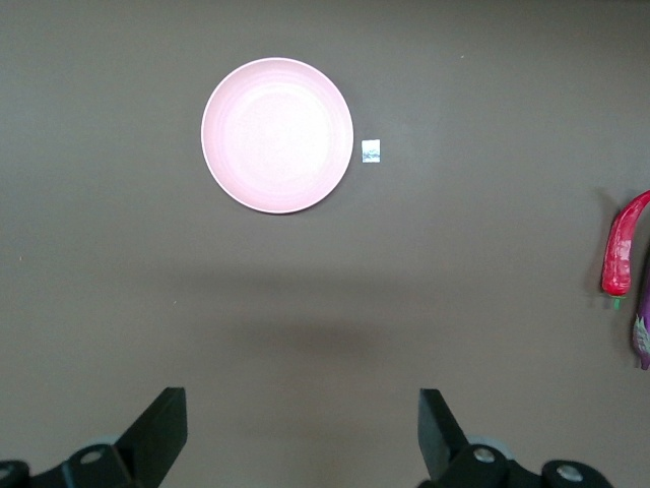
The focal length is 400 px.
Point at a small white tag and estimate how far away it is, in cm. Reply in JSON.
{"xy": [369, 146], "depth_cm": 53.7}
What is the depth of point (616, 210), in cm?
55.1
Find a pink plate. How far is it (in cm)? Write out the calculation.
Location: (276, 127)
Edge pixels: (277, 58), (277, 212)
Span in pixels = 212 - 58 = 154 px
Actual span ≈ 19.8 cm
Distance = focal length · actual span / span in pixels = 400 · 19.8 / 154 = 51.4 cm
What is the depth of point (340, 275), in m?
0.56
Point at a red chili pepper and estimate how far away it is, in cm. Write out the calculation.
Location: (616, 279)
Edge pixels: (611, 295), (633, 198)
Span in pixels = √((633 - 611)² + (295 - 198)²) = 99 px
Actual span ≈ 13.5 cm
Distance = focal length · actual span / span in pixels = 400 · 13.5 / 99 = 54.5 cm
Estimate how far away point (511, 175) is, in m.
0.54
